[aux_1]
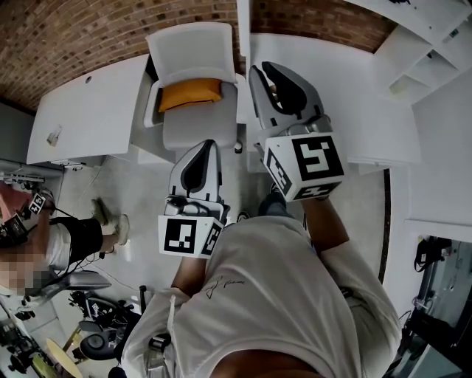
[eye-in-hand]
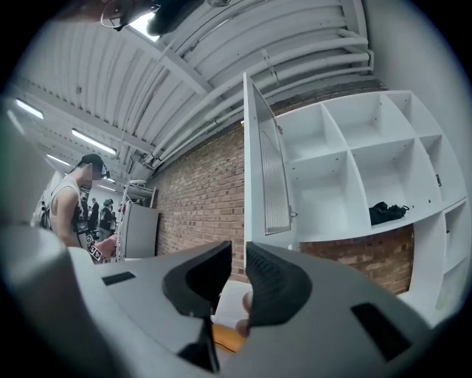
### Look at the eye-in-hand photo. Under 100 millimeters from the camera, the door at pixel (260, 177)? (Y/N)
N.

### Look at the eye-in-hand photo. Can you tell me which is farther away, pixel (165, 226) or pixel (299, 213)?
pixel (165, 226)

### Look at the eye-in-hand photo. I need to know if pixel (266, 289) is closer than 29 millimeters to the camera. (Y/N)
N.

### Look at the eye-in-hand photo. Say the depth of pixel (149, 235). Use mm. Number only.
1478

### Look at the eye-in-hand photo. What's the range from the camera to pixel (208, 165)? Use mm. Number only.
1307

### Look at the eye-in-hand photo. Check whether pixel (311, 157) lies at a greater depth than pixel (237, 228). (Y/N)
N.

